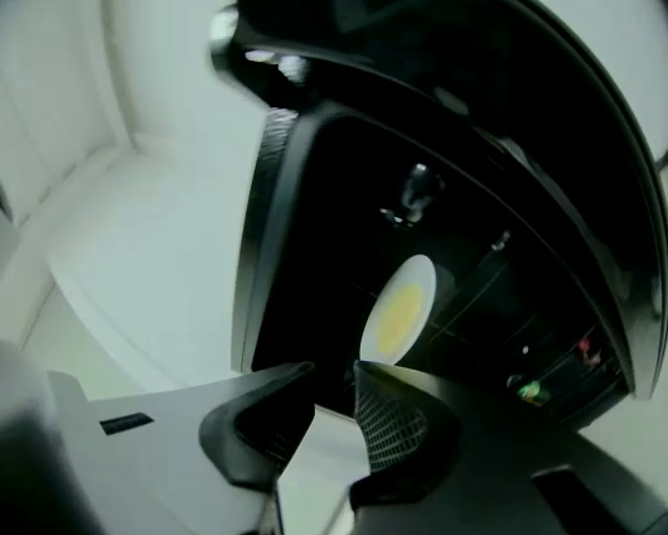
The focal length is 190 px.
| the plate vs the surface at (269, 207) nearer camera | the surface at (269, 207) |
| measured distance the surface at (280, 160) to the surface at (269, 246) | 6.0 cm |
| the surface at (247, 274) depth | 15.5 cm |
